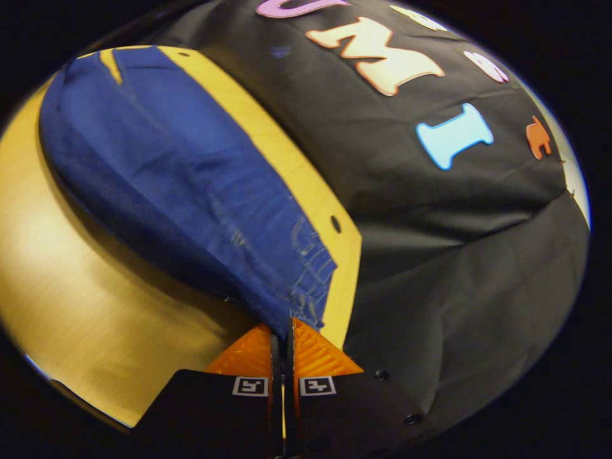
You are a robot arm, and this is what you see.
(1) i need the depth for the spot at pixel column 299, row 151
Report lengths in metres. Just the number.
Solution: 0.591
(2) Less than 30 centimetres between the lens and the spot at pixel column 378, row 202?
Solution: No
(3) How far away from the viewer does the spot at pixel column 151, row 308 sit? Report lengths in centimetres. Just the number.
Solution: 12.5
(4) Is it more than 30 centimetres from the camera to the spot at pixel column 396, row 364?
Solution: Yes
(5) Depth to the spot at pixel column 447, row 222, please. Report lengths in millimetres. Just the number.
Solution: 614
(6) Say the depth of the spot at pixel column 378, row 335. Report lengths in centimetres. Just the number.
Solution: 60.6
